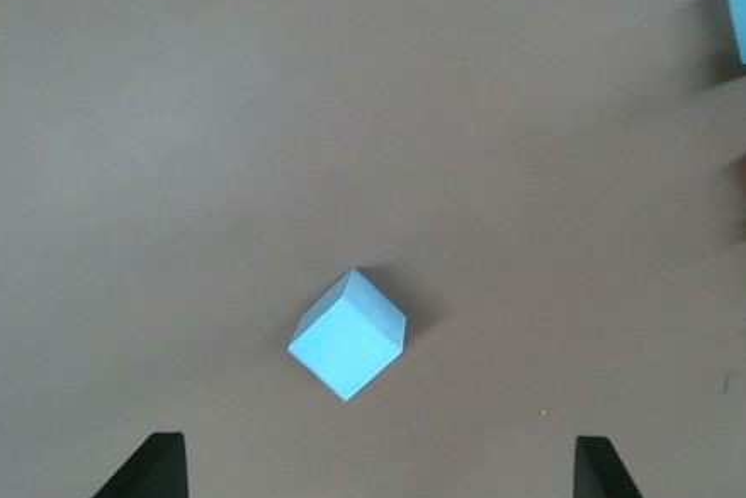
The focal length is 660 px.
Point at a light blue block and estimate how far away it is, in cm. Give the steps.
Position in the image: (350, 335)
Edge pixels: (314, 371), (386, 298)
Span in the image = √((386 - 314)² + (371 - 298)²) = 103 px
Physical span ≈ 7.7 cm
Depth = focal length × physical span / span in the image = 660 × 7.7 / 103 = 49.3 cm
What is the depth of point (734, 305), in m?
0.522
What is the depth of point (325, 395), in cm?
55.6
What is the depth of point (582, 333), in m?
0.532
